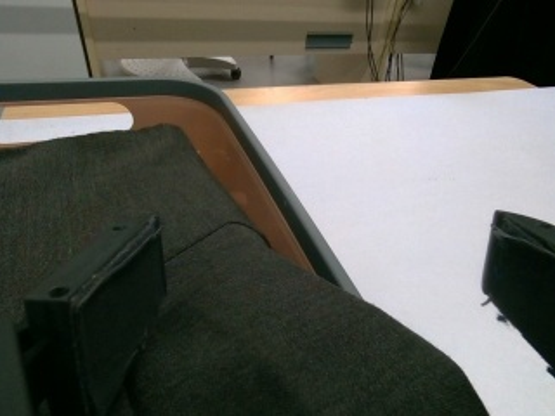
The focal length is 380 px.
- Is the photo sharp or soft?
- Slightly soft and grainy
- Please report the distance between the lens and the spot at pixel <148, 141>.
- roughly 211 mm
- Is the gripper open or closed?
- The gripper is open, with its two fingers wide apart.
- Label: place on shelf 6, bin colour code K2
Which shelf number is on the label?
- Shelf 6
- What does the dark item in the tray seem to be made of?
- It seems to be made of dark woven fabric.
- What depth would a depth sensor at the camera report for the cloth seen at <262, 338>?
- roughly 85 mm
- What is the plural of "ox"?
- Oxen
